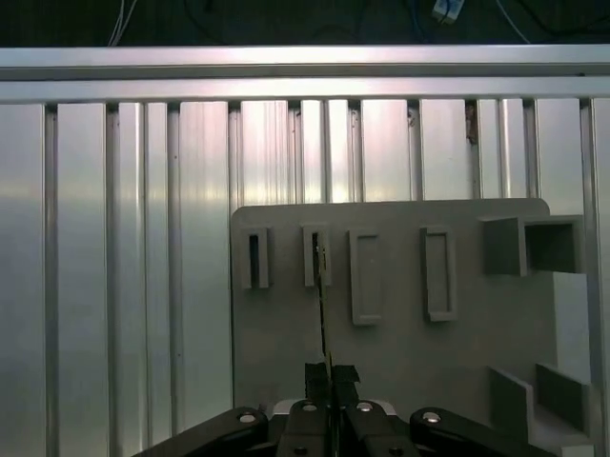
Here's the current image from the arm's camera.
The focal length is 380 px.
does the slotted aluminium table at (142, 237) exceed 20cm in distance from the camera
yes
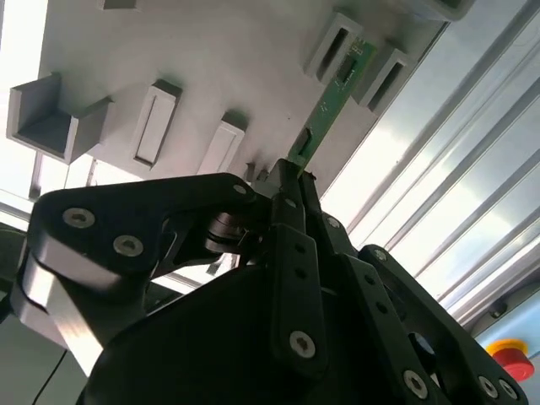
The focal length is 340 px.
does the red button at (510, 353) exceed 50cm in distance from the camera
no
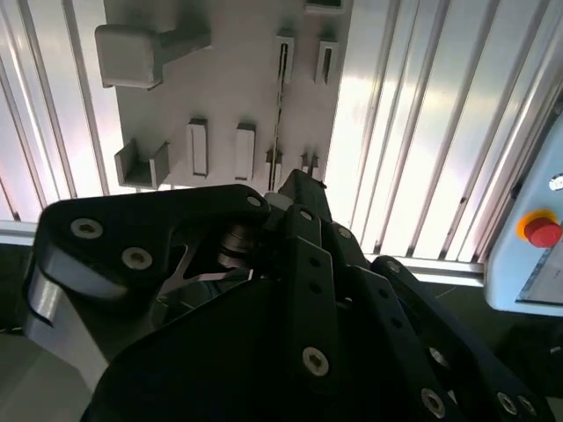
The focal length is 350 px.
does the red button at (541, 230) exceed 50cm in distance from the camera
no
